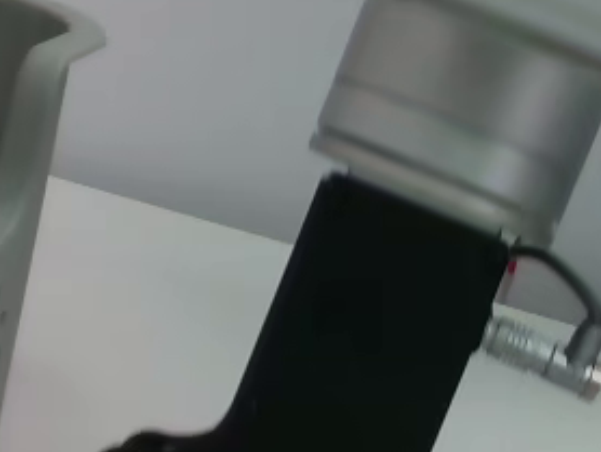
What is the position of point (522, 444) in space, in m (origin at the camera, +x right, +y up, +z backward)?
(0.112, -0.110, -0.655)

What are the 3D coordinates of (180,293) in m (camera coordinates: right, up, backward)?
(-0.068, -0.038, -0.750)

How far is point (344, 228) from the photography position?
27.3 cm

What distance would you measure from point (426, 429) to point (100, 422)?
33.0 cm

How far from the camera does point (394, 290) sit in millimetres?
273

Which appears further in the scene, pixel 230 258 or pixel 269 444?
pixel 230 258

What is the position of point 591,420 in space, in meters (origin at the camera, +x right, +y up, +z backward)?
(0.158, -0.106, -0.705)

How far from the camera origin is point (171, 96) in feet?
2.958

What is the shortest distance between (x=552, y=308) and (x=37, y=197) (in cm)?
60.0

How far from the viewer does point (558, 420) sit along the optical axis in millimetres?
695

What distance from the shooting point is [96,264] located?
76.3 cm

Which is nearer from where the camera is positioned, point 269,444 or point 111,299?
point 269,444

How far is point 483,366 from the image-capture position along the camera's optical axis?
74.6 centimetres

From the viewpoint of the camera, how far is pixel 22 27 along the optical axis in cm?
38.4

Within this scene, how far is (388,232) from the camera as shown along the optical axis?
27.1 cm

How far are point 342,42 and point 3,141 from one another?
57.2 cm

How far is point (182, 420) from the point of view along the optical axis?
603 millimetres

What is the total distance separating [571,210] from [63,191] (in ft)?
1.099

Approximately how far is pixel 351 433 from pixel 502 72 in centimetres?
8.2

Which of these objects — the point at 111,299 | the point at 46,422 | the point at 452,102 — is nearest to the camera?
the point at 452,102

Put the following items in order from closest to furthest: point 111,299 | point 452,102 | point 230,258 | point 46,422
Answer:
point 452,102 < point 46,422 < point 111,299 < point 230,258

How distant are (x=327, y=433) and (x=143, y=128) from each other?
65.1cm
